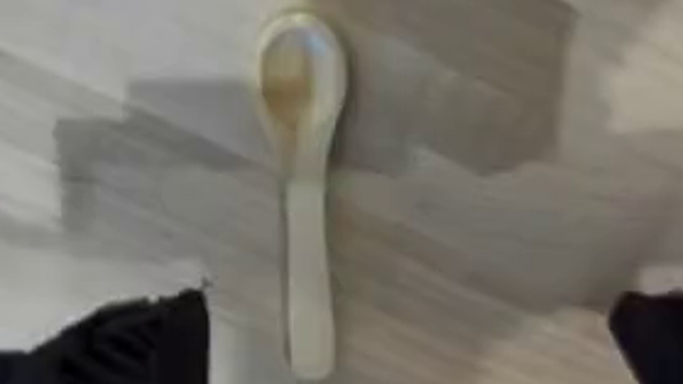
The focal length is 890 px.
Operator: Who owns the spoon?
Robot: Can't tell from the photo
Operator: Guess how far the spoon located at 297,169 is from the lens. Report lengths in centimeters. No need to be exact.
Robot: Roughly 24 centimeters
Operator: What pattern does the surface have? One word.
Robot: Woodgrain
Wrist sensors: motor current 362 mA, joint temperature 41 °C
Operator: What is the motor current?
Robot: 362 mA
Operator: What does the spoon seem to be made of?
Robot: Probably plastic or ceramic
